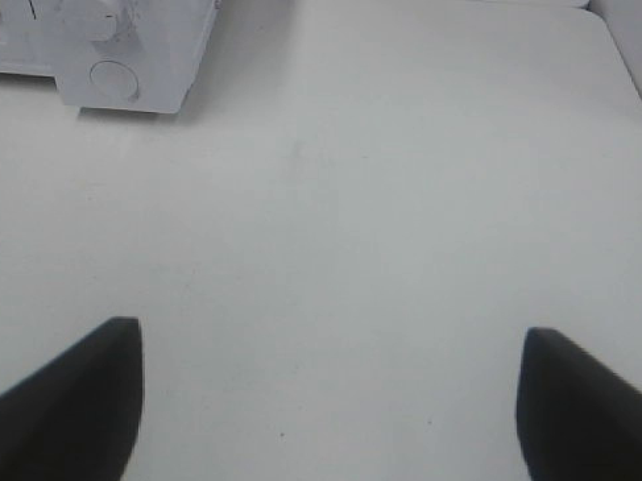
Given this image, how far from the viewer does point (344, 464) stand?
367mm

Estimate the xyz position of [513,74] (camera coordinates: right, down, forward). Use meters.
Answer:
(0.176, -0.152, 0.593)

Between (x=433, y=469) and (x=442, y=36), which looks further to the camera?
(x=442, y=36)

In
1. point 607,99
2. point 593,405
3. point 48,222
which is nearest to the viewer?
point 593,405

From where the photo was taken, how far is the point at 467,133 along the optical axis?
0.54 meters

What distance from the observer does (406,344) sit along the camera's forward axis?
0.41 metres

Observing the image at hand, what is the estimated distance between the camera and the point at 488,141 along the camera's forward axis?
0.54m

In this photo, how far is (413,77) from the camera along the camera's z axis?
585mm

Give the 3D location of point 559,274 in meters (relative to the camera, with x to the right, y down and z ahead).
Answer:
(0.164, 0.023, 0.453)

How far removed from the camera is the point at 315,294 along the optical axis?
43.5 centimetres

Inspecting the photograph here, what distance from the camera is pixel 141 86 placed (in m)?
0.49

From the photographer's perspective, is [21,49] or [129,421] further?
[21,49]

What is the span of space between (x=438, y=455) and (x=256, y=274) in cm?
16.1

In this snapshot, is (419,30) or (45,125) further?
(419,30)

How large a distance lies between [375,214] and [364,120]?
0.339ft

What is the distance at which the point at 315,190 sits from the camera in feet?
1.61

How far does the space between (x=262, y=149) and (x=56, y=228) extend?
16.0cm

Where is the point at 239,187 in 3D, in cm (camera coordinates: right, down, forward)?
(-6.1, -3.9, 49.1)

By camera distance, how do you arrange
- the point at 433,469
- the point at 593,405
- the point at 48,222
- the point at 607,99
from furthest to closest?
1. the point at 607,99
2. the point at 48,222
3. the point at 433,469
4. the point at 593,405

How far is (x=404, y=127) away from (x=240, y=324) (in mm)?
225

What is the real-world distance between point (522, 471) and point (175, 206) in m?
0.28

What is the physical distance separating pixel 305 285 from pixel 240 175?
110 mm

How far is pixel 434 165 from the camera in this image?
0.51 meters
